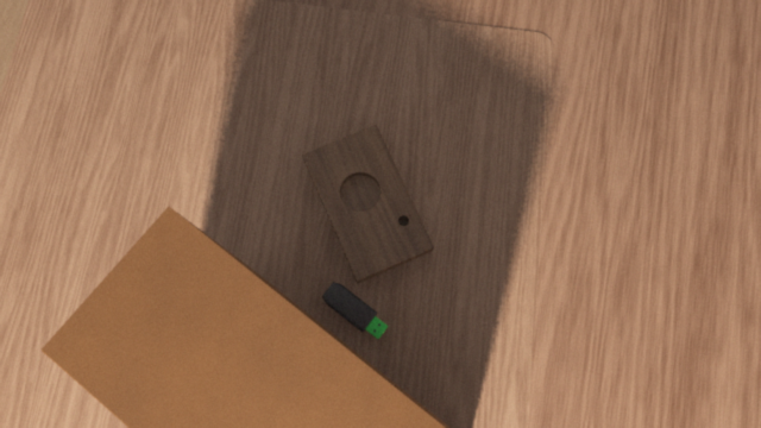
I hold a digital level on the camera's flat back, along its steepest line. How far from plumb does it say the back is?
76 deg
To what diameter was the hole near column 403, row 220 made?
0.8 cm
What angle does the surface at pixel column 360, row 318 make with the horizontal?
1 deg
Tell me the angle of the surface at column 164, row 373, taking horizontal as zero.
0 deg
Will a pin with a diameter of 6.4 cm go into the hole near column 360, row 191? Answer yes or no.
No
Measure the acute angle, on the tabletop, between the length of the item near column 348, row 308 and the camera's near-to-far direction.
54 deg
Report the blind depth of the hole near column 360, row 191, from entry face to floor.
0.9 cm
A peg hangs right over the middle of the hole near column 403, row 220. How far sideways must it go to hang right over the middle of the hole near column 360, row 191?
3.9 cm
